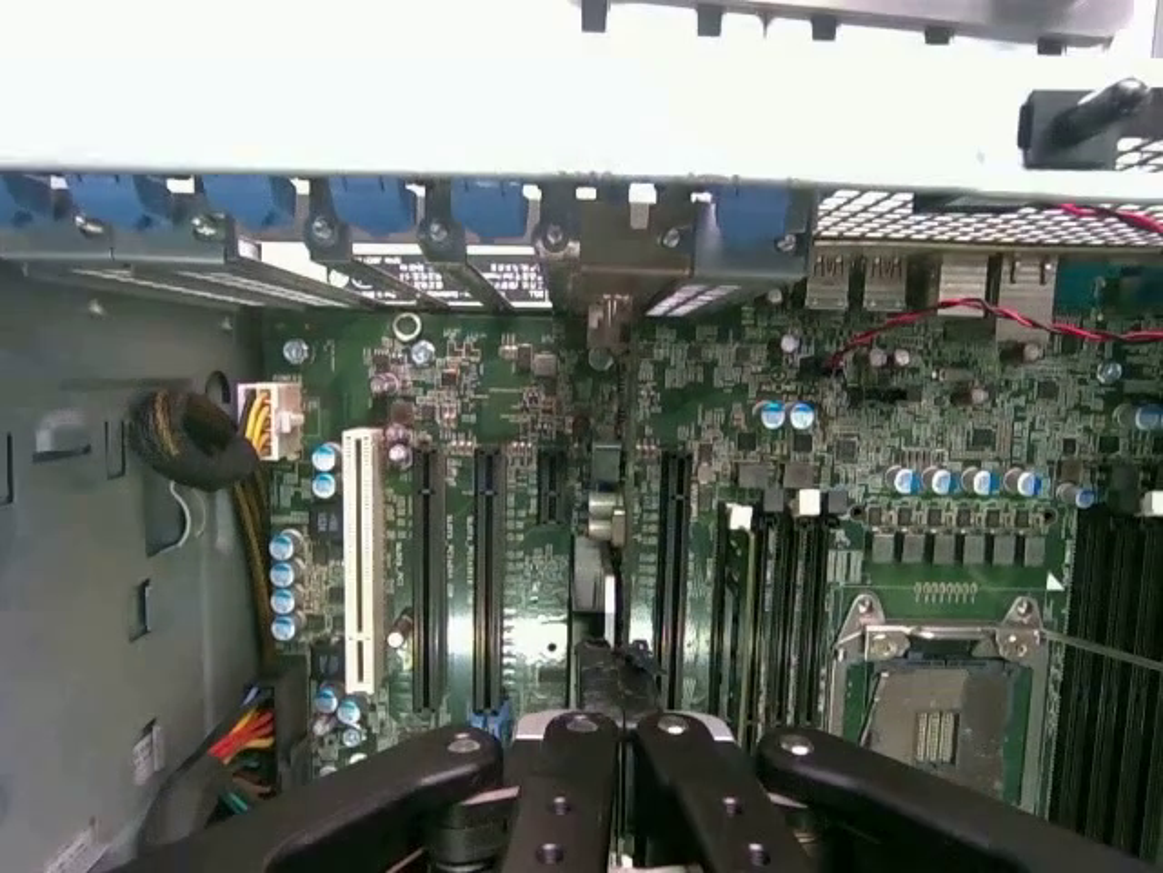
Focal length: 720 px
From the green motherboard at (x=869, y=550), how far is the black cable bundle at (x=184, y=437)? ~8.3 in
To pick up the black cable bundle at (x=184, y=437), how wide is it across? ~1.2 in
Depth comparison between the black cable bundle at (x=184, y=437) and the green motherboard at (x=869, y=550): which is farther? the green motherboard
